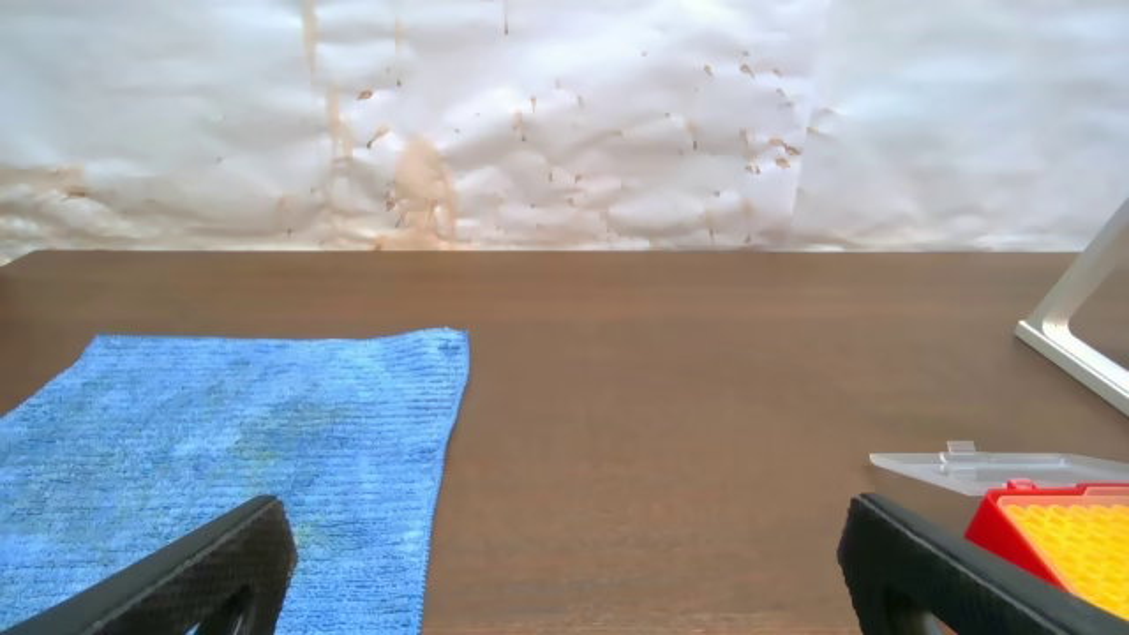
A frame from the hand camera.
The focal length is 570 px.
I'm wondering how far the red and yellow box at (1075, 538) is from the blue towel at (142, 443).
48.1 cm
